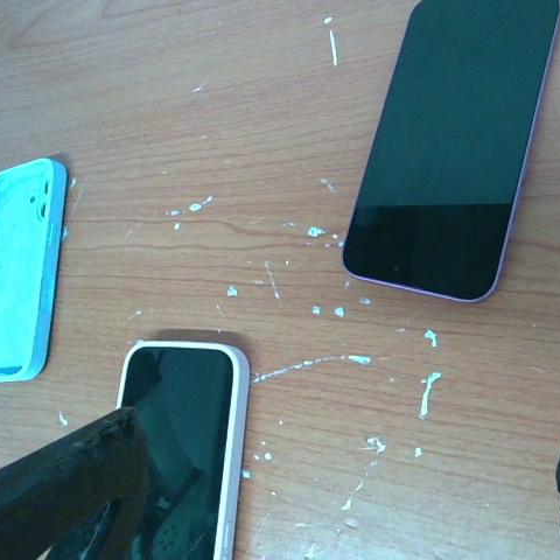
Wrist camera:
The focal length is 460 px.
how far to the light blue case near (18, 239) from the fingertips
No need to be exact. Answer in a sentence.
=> Distance from the claw tips to the light blue case near (18, 239) is estimated at 330 millimeters.
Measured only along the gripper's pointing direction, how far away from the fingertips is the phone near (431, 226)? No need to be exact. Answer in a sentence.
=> The phone near (431, 226) lies ahead of the gripper tips, along the gripper axis, by 119 millimeters.
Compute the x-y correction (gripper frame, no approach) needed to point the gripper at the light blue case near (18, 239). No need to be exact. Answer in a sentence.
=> In the tool frame, pointing the fingers straight at the light blue case near (18, 239) calls for a shift of 239 millimeters left and 51 millimeters down.
